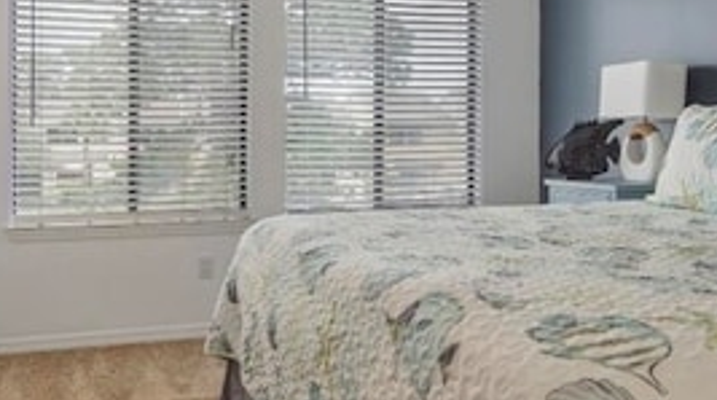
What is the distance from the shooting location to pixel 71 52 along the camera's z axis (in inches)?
147

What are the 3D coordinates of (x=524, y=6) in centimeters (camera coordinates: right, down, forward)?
(96, -112, 450)

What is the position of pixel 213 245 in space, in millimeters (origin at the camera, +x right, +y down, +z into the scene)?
(-758, 233, 4011)

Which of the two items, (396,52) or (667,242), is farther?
(396,52)

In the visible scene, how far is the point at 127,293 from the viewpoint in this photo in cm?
387

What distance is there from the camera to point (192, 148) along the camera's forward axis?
156 inches

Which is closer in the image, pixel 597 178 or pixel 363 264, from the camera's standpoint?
pixel 363 264

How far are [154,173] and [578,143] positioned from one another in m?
2.08

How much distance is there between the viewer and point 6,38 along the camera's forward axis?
3.62 m

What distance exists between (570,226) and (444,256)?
0.68 meters

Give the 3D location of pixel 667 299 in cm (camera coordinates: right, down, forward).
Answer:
(45, 15, 117)

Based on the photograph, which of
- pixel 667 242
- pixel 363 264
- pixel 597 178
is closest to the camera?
pixel 363 264

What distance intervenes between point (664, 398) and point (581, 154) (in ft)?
9.59

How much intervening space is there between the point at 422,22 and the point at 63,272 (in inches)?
91.8

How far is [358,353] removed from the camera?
134 cm

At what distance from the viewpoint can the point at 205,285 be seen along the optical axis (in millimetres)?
4000

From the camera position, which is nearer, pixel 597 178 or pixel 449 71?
pixel 597 178

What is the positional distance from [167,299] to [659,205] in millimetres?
2401

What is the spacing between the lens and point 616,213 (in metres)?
2.47

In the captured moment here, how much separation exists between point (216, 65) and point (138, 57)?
15.4 inches

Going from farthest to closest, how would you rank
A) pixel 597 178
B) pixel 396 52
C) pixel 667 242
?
pixel 396 52
pixel 597 178
pixel 667 242

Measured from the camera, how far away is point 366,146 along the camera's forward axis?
14.0ft

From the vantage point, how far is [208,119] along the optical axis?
3.98 metres
